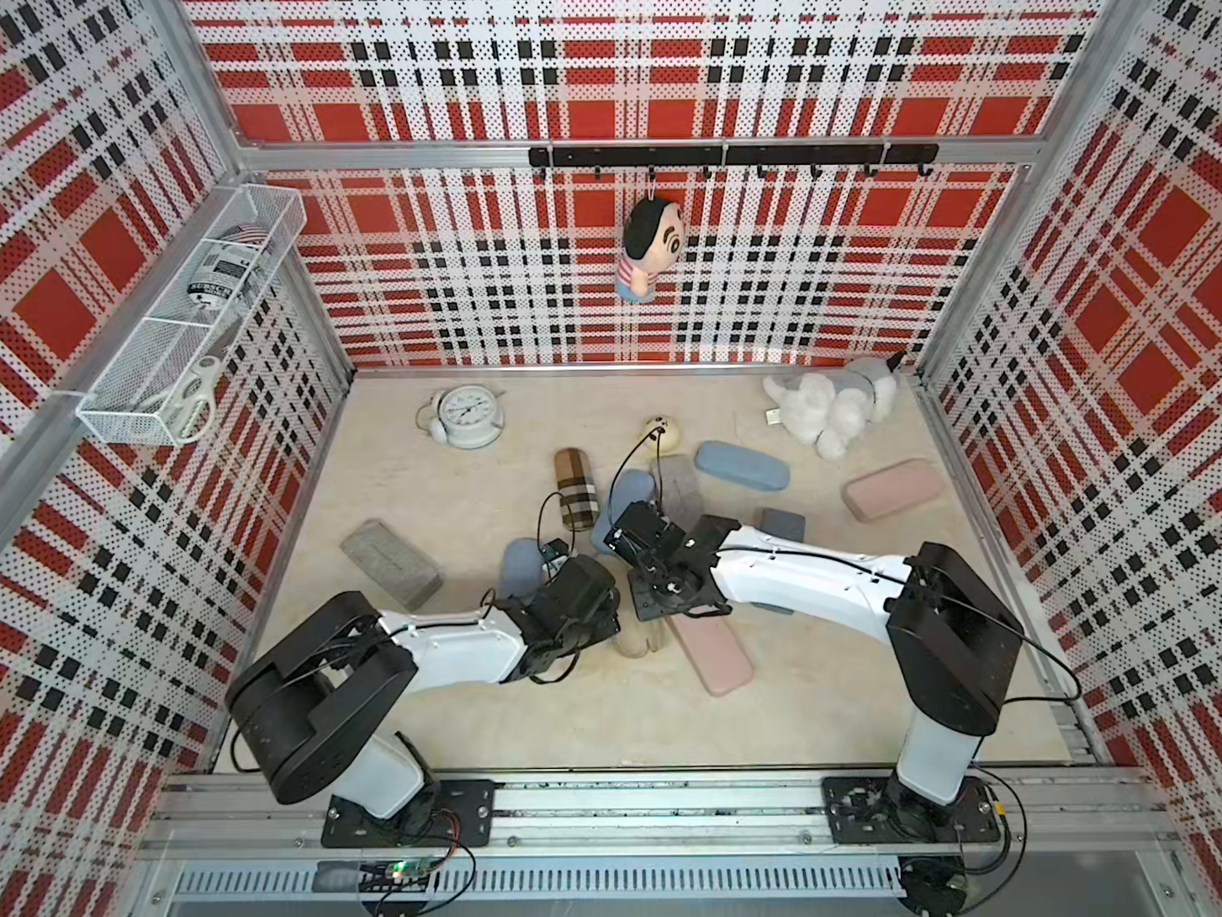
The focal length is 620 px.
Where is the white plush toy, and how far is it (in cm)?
(825, 416), 106.7 cm
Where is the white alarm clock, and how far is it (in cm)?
(469, 417), 110.7 cm
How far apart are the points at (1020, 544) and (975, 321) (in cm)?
40.6
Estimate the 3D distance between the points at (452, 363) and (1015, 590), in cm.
108.6
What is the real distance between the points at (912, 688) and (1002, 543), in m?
0.69
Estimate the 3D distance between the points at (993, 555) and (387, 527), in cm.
99.9
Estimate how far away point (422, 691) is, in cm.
52.7
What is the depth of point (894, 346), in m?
1.24
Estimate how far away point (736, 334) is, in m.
1.25
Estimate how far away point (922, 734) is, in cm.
56.9
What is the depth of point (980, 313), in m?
1.12
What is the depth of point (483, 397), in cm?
113.7
